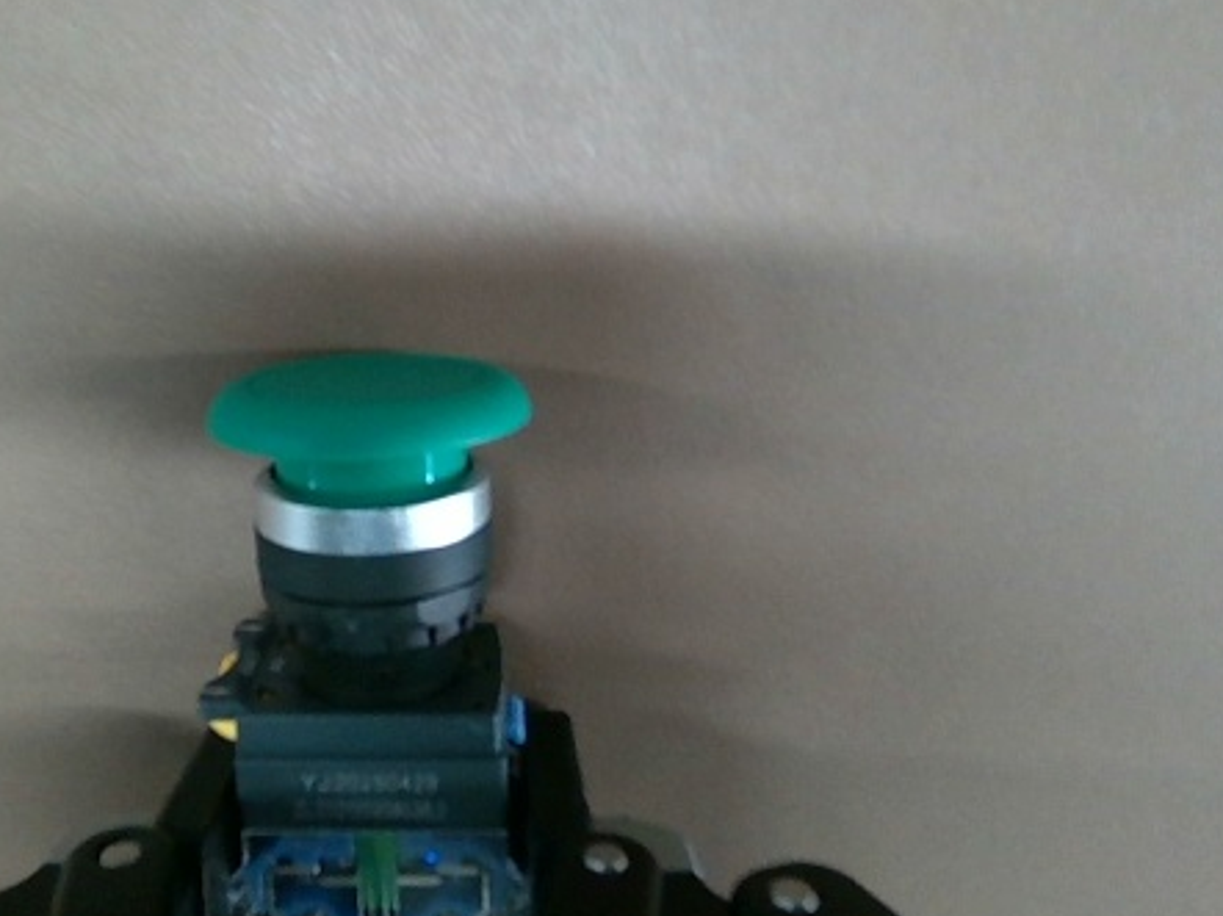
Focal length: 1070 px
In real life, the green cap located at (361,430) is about 0.038 m long.
